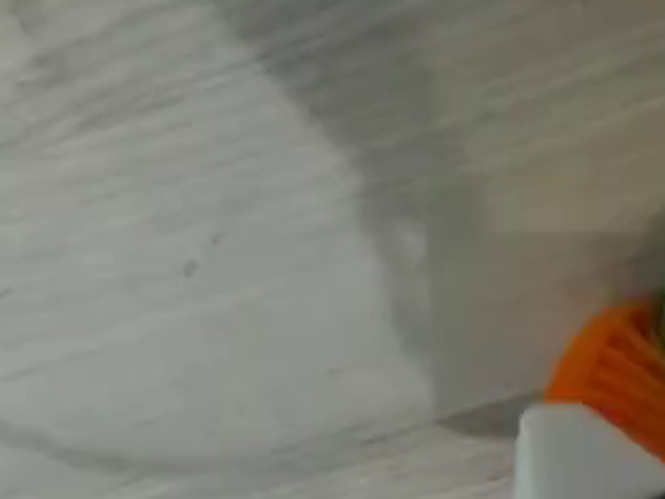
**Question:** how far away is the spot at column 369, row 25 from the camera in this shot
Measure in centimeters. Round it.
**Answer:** 16

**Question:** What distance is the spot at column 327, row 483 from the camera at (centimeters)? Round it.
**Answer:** 23

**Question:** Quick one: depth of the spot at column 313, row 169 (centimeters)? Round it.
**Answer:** 18

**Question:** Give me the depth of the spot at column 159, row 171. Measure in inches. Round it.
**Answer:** 7

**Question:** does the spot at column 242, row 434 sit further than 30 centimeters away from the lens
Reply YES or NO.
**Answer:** NO

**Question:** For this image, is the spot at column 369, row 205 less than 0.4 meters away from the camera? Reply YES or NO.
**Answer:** YES

